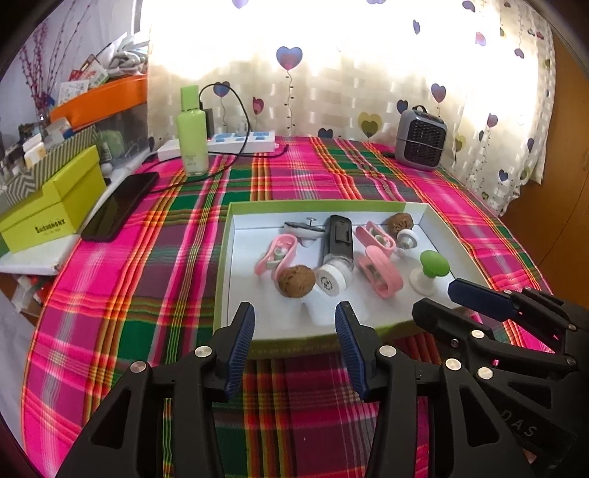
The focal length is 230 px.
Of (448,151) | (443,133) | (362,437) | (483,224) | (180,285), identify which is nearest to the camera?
(362,437)

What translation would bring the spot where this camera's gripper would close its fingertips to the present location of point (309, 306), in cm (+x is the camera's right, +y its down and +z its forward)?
(1.2, 1.1, 4.9)

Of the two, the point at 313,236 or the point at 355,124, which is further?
the point at 355,124

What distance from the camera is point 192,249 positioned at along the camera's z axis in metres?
0.22

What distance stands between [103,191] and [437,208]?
0.60 metres

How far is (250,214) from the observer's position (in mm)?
230

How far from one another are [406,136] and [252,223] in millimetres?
378

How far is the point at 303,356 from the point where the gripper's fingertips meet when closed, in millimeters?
47

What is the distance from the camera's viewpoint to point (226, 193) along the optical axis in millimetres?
297

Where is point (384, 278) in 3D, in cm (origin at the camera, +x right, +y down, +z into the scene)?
(7.5, 2.3, 17.8)

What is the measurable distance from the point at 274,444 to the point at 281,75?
0.62 metres

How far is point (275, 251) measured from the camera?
205 mm

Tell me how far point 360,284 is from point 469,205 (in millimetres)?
343

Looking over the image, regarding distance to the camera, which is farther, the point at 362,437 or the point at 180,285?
the point at 180,285

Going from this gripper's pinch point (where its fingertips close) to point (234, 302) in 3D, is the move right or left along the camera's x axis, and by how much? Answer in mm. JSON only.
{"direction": "left", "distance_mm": 48}

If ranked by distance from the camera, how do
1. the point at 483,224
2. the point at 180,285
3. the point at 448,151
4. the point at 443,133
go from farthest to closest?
the point at 448,151 > the point at 443,133 > the point at 483,224 > the point at 180,285

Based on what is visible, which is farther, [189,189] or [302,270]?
[189,189]

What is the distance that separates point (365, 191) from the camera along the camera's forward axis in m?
0.33

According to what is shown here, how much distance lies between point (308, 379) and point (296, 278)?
0.246 feet

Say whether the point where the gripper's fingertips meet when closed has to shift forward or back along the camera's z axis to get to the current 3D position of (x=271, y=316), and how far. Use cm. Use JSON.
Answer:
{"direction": "forward", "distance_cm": 4.1}

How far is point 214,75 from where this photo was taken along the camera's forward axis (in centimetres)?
40.8

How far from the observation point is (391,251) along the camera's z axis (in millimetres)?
212

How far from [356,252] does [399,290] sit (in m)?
0.06

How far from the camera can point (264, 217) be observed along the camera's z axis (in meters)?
0.23

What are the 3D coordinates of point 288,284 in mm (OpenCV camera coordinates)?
(-4, 25, 170)

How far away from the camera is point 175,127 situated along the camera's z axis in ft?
1.54

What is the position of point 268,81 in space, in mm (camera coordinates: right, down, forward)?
(-62, -405, 431)
